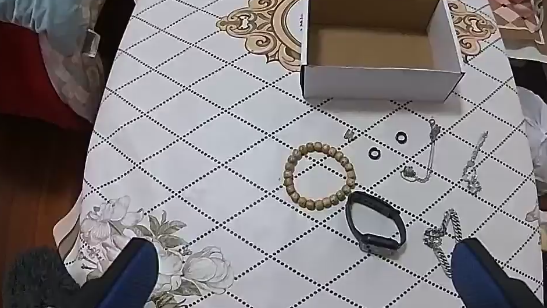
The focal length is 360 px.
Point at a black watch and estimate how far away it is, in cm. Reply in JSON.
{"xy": [372, 243], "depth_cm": 33.5}
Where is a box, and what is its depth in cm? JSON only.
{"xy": [368, 43], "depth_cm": 46.1}
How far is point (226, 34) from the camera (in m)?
0.469
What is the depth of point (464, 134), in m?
0.412
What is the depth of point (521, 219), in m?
0.368
